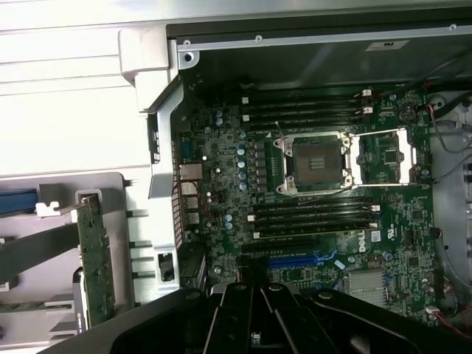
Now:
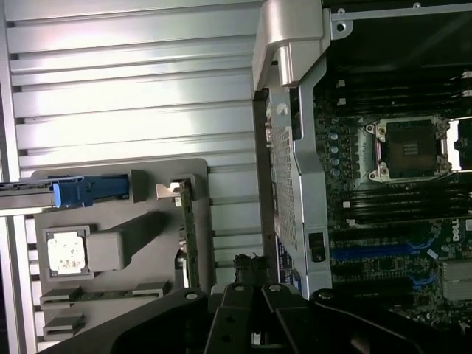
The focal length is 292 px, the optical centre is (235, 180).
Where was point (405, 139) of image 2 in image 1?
[312, 154]
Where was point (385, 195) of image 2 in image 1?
[292, 208]
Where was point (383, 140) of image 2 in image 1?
[290, 155]
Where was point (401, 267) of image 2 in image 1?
[310, 277]
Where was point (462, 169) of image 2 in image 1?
[364, 184]
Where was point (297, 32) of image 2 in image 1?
[144, 63]
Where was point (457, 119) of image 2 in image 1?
[358, 135]
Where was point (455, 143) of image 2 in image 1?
[358, 158]
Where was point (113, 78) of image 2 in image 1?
[31, 93]
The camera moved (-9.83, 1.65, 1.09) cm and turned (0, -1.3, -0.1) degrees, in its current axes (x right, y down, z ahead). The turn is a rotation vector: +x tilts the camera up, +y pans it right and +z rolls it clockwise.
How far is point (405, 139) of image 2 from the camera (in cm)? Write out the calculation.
In image 1: (312, 154)
Lens distortion: small
With the camera's turn undone = (312, 154) rotated by (0, 1.3, 0.1) degrees = (319, 154)
Disparity in x = 319 - 405 = -86 px
Pixels from centre = 319 - 235 = 84 px
Depth = (focal length * move right - pixels from centre * move ahead) / disparity = (292 * (-9.83) - 84 * 1.09) / (-86) = (-2870.36 - 91.56) / (-86) = -2961.92 / (-86) = 34.4 cm
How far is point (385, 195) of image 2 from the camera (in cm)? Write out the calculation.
In image 1: (292, 208)
Lens distortion: small
With the camera's turn undone = (292, 208) rotated by (0, 1.3, 0.1) degrees = (299, 208)
Disparity in x = 299 - 385 = -86 px
Pixels from centre = 299 - 235 = 64 px
Depth = (focal length * move right - pixels from centre * move ahead) / disparity = (292 * (-9.83) - 64 * 1.09) / (-86) = (-2870.36 - 69.76) / (-86) = -2940.12 / (-86) = 34.2 cm
